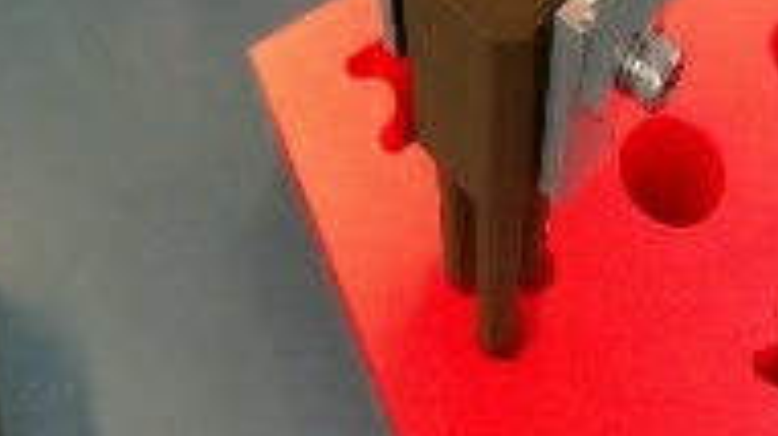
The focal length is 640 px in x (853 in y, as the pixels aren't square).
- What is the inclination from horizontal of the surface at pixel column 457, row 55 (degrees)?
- 87 degrees
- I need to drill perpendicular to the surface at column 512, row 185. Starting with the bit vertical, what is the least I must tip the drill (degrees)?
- 90 degrees
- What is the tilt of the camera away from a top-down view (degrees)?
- 34 degrees
